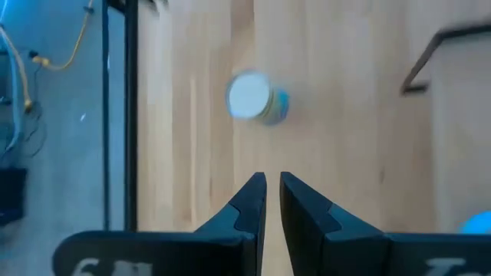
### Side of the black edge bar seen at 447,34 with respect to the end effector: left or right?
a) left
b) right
b

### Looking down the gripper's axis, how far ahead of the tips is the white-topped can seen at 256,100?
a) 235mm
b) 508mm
a

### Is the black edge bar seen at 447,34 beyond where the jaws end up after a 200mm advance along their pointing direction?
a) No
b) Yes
a

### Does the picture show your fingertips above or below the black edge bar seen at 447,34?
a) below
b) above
a

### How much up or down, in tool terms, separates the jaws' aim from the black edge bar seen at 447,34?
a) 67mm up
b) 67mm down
a

